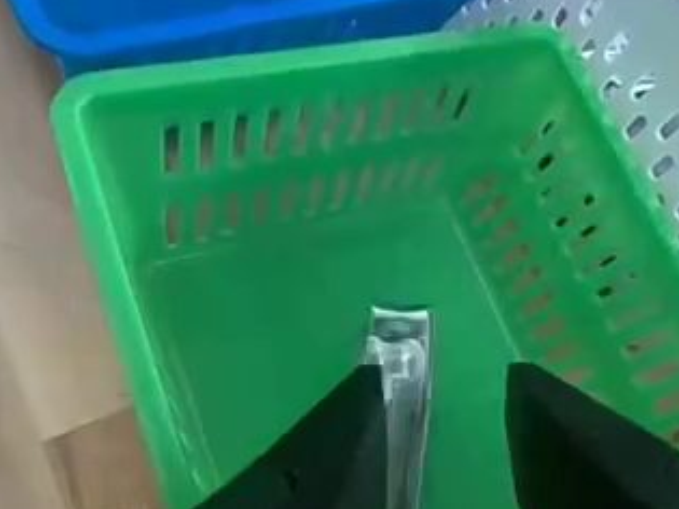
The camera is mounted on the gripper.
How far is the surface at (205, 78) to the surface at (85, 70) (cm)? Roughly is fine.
~2 cm.
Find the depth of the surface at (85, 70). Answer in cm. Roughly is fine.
~13 cm.
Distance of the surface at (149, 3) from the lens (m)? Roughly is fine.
~0.20 m.
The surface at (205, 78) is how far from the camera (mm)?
~128 mm.
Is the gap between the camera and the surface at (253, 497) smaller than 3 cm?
Nope.
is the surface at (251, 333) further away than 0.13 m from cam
Yep.
